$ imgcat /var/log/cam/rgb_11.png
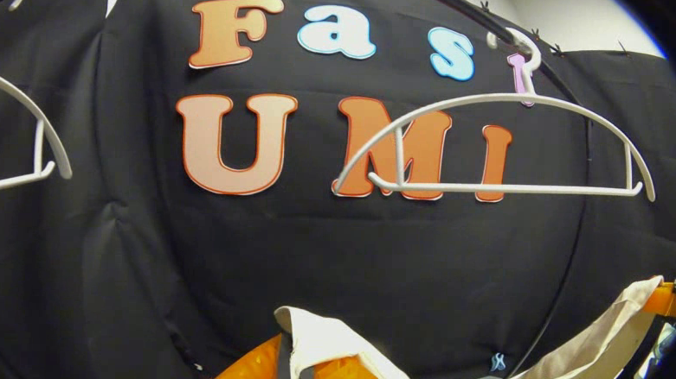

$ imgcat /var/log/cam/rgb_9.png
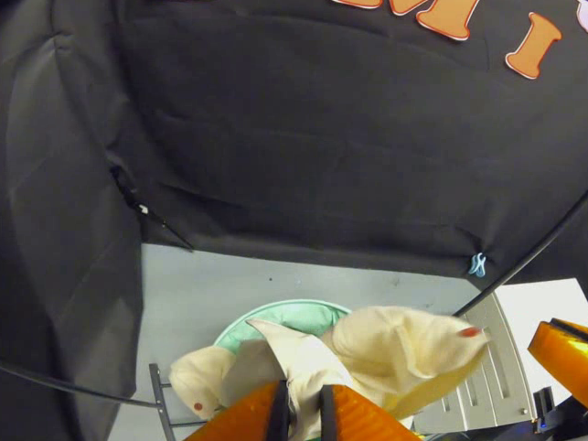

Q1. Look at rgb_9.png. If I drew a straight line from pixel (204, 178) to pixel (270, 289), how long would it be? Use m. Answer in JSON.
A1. {"estimate_m": 0.557}

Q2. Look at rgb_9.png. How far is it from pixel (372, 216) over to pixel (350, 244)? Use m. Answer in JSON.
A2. {"estimate_m": 0.178}

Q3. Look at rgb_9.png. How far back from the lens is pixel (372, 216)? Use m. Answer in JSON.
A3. {"estimate_m": 0.940}

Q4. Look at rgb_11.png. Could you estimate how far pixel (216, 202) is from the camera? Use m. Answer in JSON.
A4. {"estimate_m": 0.693}

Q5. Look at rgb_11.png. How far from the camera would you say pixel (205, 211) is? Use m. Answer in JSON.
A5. {"estimate_m": 0.691}

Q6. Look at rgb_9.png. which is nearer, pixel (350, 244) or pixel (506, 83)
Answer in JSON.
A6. {"estimate": "pixel (506, 83)"}

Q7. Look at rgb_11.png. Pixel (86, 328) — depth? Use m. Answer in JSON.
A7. {"estimate_m": 0.383}

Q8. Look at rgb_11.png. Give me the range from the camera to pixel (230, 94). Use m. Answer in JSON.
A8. {"estimate_m": 0.653}

